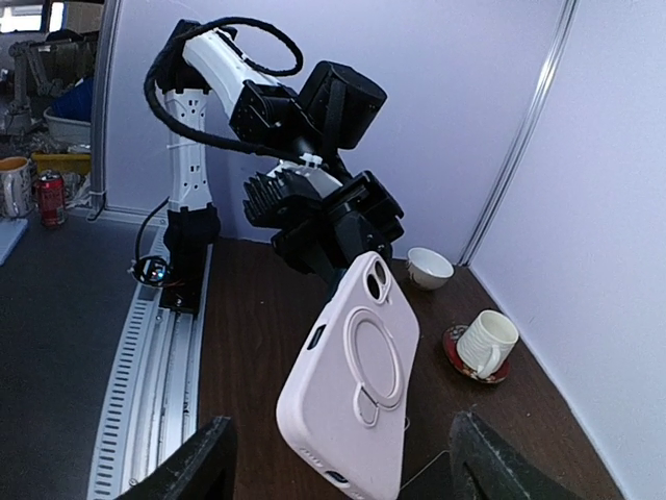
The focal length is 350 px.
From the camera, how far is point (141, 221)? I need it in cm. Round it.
71

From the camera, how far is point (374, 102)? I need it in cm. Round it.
28

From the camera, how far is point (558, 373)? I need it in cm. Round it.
66

